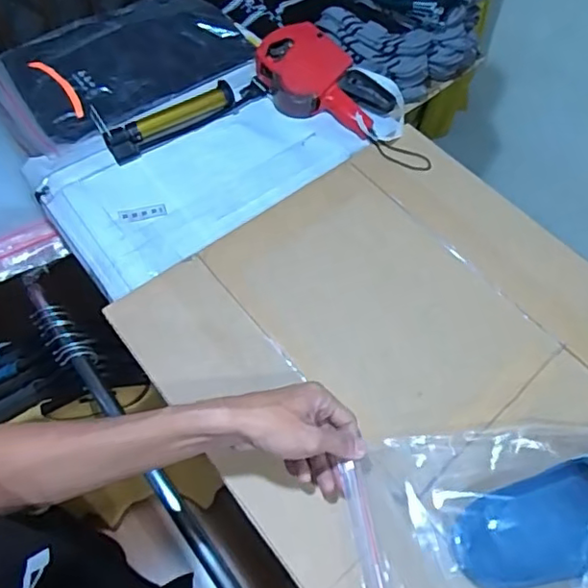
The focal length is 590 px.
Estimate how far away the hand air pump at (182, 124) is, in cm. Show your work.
Edge pixels: (109, 151), (260, 83)
True size: about 23.6 cm
Size in the image = sqrt((260 - 109)^2 + (151 - 83)^2) = 166 px
Depth = focal length * true size / size in the image = 590 * 23.6 / 166 = 83.9 cm
